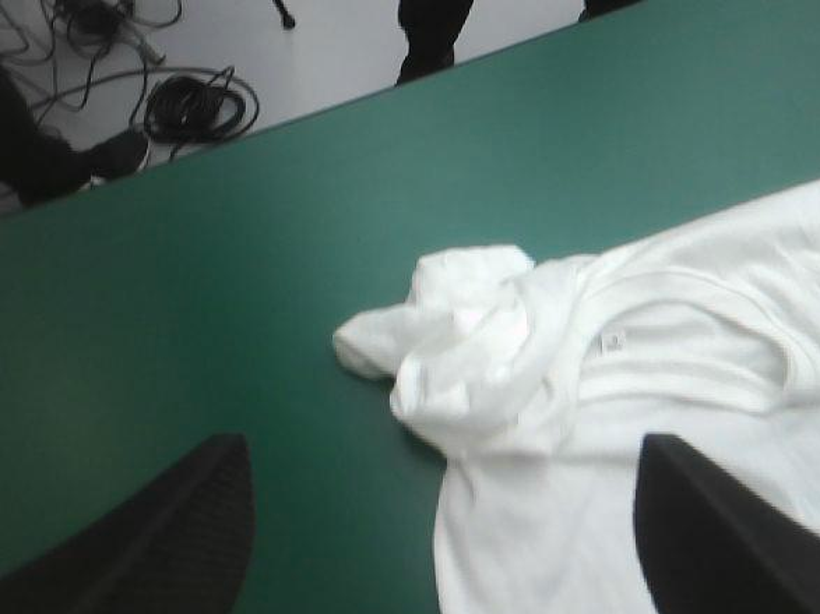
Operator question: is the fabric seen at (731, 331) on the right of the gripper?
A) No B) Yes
B
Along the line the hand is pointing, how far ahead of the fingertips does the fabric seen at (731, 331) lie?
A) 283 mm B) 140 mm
A
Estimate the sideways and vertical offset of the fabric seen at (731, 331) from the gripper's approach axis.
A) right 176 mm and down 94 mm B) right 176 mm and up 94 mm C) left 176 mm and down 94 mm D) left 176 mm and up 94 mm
A
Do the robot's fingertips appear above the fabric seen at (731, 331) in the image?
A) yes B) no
B
